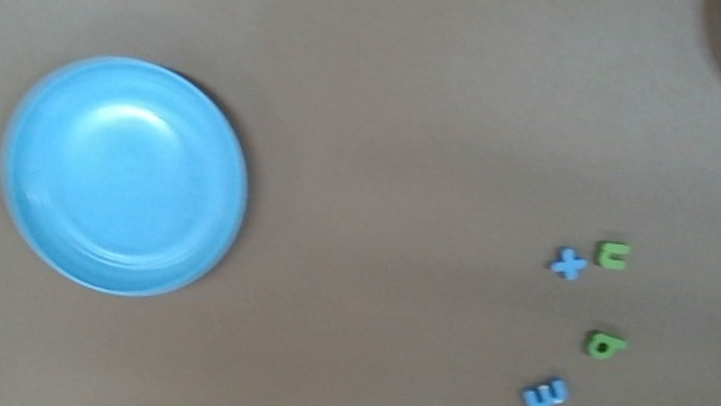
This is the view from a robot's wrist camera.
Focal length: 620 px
> Find the blue plate. Give the pixel, then the depth in mm. Not visible? Then just say 'missing'.
(125, 176), 533mm
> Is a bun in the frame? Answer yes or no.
no
